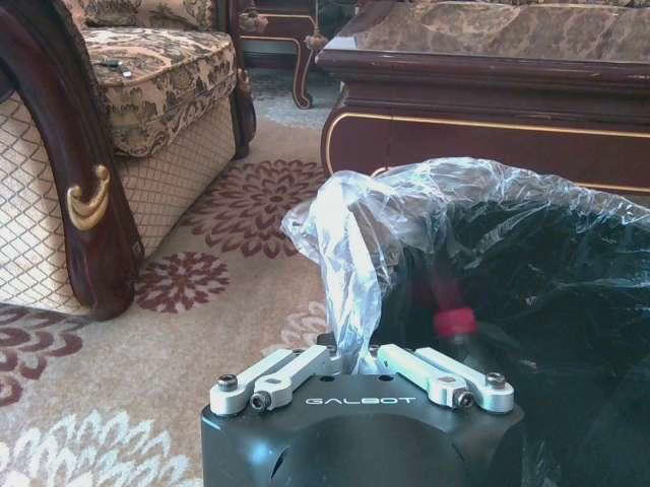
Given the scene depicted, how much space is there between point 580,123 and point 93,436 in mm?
922

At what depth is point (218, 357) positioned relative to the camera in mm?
771

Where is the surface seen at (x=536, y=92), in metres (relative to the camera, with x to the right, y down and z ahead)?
(0.321, -0.239, 0.608)

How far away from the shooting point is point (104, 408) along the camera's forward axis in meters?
0.681

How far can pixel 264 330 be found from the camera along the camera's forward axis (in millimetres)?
827

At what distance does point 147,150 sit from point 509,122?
2.261ft

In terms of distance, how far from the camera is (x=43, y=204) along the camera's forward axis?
0.658 meters

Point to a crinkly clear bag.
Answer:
[406,218]

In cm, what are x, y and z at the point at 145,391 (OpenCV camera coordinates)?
(-32.2, 25.4, 70.9)

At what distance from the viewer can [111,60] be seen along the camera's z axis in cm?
78.1

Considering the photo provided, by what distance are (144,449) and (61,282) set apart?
12.97 inches

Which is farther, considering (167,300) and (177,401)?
(167,300)

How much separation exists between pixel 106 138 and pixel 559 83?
76.5cm

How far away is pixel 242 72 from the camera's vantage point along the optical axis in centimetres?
133.1

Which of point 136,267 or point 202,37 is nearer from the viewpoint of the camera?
point 136,267

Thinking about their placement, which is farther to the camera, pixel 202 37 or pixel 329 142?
pixel 202 37

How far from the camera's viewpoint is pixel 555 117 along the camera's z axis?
62.9cm

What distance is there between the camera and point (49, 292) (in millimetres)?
718
